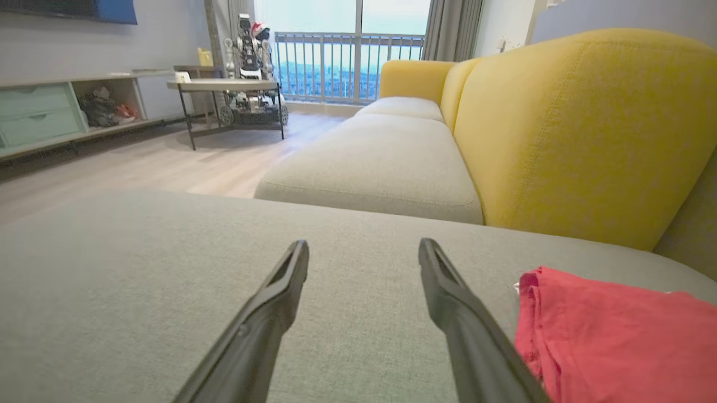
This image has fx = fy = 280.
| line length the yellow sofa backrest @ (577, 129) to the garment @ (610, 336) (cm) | 38.9 |
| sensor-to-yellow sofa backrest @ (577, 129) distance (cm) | 44.5 |
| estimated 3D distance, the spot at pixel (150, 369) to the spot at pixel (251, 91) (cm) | 318.3 |
